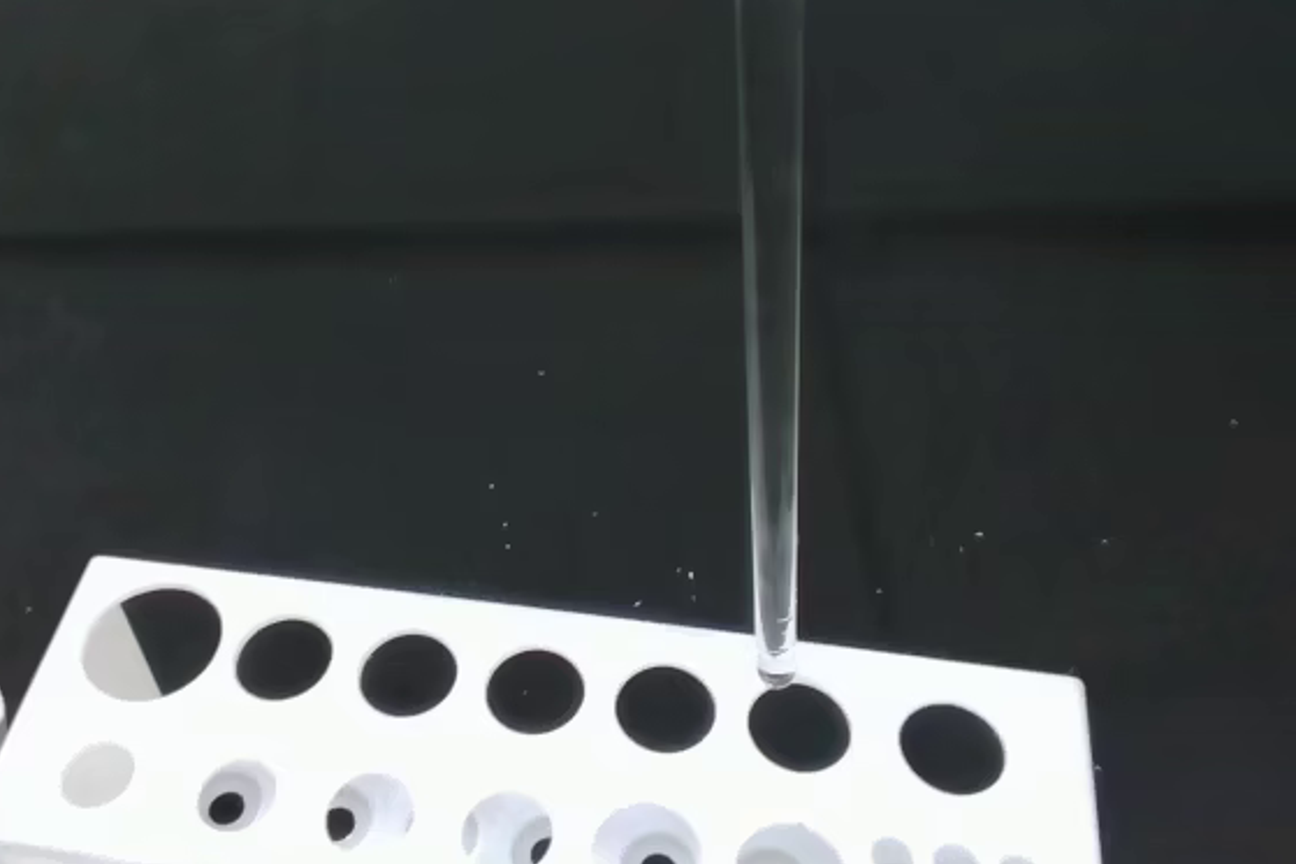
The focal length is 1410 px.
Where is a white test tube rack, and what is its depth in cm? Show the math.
Pixel: (511, 721)
Endpoints: (17, 720), (1086, 720)
Apparent size = 1086 - 17 = 1069 px
Real size ≈ 22.9 cm
Depth = focal length · real size / apparent size = 1410 · 22.9 / 1069 = 30.2 cm
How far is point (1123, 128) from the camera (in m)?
0.587
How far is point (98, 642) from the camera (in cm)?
32.9
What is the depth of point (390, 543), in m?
0.452
